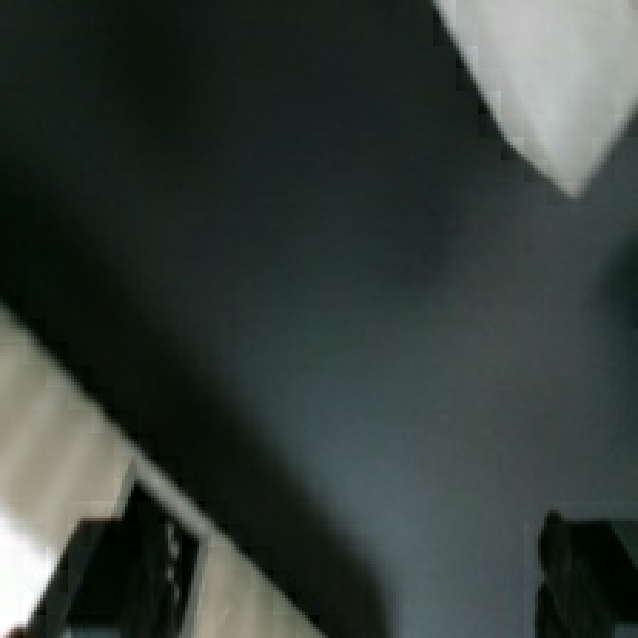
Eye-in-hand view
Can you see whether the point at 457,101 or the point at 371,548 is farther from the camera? the point at 371,548
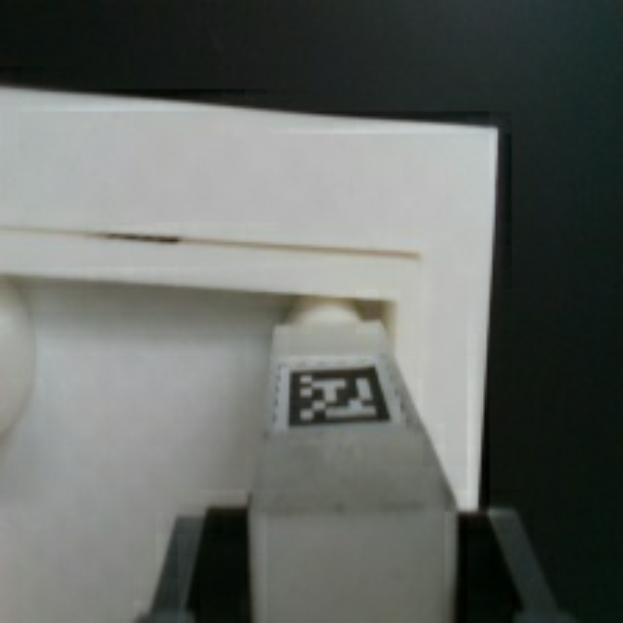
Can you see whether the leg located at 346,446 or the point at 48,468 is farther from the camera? the point at 48,468
